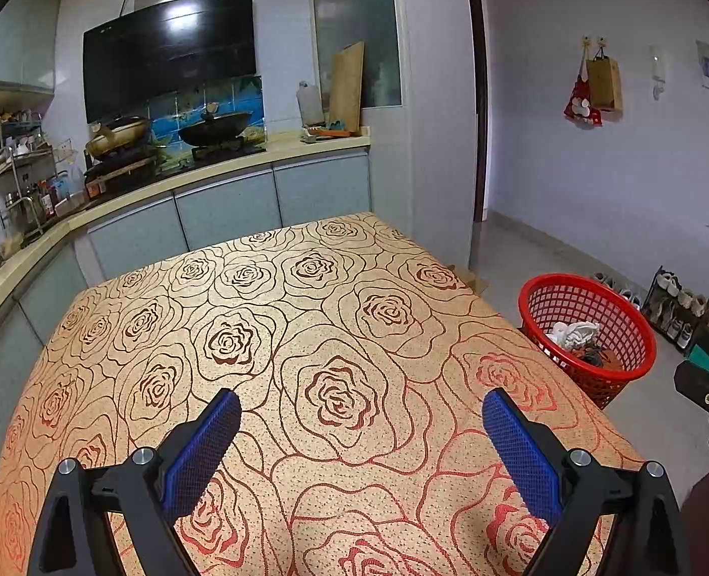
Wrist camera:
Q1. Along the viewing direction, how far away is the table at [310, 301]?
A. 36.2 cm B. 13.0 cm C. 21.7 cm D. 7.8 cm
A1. A

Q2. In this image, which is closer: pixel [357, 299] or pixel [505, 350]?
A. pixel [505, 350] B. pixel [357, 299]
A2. A

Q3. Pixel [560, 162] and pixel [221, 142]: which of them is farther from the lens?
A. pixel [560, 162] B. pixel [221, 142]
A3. A

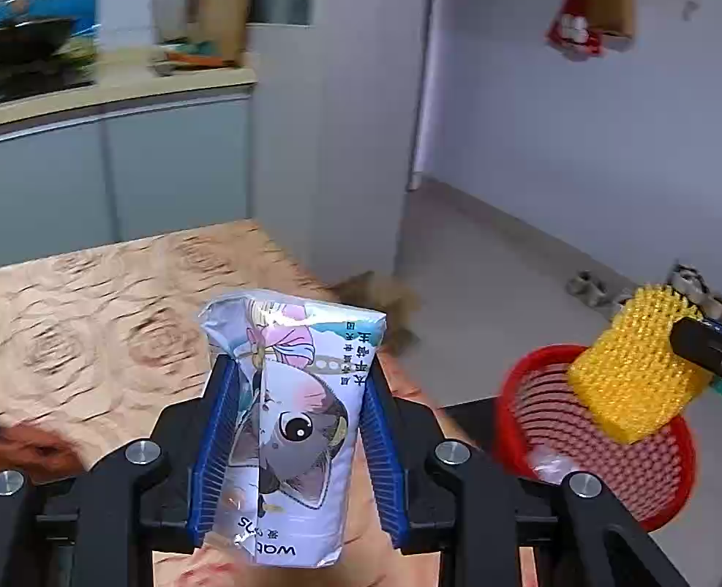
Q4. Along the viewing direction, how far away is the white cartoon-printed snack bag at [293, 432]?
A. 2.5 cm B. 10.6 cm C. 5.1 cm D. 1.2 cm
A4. B

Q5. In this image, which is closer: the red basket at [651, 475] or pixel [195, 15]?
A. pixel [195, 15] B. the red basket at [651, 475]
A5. B

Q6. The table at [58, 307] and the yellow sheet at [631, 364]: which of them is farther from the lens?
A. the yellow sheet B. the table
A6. B

